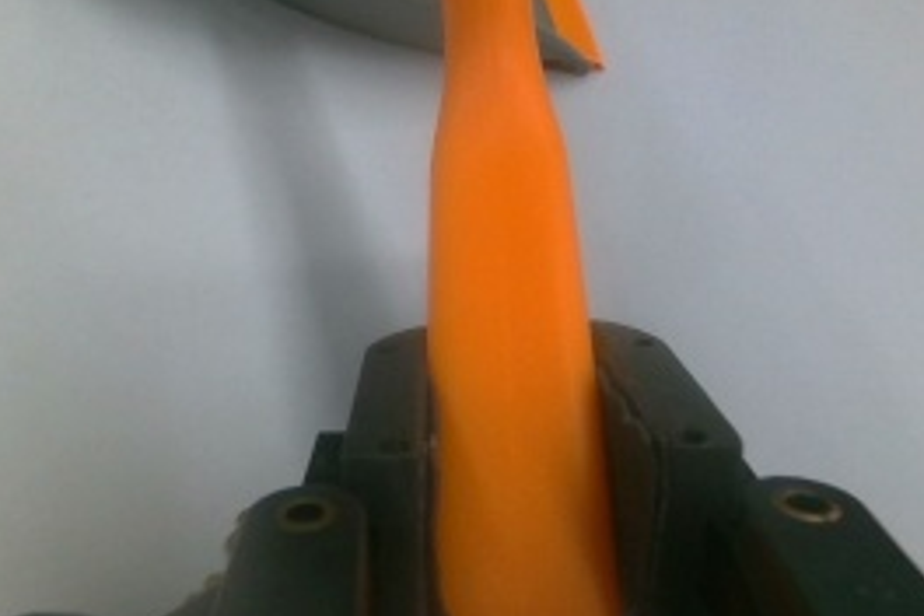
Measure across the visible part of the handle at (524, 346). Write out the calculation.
Real span ≈ 2.0 cm
Endpoints: (428, 351), (592, 344)
Apparent span = √((592 - 428)² + (351 - 344)²) = 164 px
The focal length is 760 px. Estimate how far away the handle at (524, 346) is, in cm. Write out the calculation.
Depth = focal length × real span / apparent span = 760 × 2.0 / 164 = 9.3 cm
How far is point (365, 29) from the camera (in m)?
0.21
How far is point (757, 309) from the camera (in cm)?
19.5
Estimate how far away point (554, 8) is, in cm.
22.9
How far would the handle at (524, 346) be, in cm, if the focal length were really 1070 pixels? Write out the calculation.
Depth = focal length × real span / apparent span = 1070 × 2.0 / 164 = 13.0 cm
